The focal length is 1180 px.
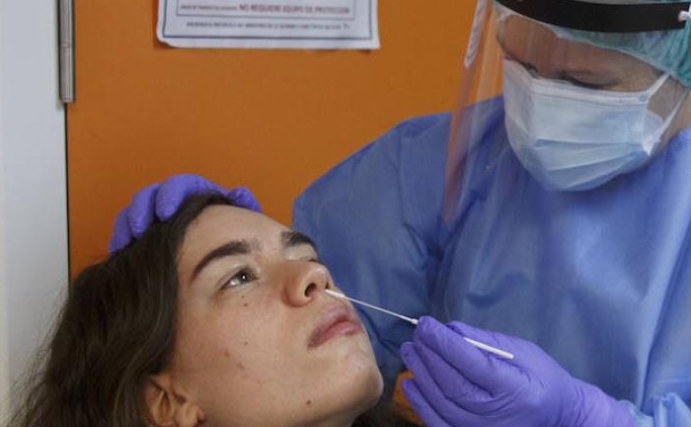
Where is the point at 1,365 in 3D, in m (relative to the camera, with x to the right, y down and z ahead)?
(-0.48, 0.21, 1.65)

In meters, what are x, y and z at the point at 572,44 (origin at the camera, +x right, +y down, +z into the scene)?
(0.25, -0.19, 1.33)

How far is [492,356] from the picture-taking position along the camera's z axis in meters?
1.23

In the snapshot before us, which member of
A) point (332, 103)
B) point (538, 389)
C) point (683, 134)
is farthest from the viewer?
point (332, 103)

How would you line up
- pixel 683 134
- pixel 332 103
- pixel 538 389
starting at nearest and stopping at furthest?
pixel 538 389, pixel 683 134, pixel 332 103

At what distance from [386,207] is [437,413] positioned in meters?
0.44

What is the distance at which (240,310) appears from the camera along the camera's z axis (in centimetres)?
140

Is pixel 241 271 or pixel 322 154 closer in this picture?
pixel 241 271

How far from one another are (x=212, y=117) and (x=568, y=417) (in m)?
0.81

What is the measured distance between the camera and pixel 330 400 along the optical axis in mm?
1336

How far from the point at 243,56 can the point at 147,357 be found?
58 cm

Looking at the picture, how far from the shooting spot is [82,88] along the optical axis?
66.0 inches

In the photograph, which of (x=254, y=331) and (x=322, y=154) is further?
(x=322, y=154)

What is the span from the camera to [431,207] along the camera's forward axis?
1649 millimetres

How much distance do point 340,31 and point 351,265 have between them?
43cm

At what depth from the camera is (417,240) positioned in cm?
166

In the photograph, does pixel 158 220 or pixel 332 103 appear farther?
pixel 332 103

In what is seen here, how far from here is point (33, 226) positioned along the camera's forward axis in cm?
165

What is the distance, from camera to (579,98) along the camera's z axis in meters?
1.35

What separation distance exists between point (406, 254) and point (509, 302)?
0.18m

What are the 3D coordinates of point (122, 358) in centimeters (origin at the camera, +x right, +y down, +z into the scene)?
(-27, 18, 144)

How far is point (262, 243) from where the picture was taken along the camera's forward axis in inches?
58.0

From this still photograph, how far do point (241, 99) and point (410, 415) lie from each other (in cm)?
55
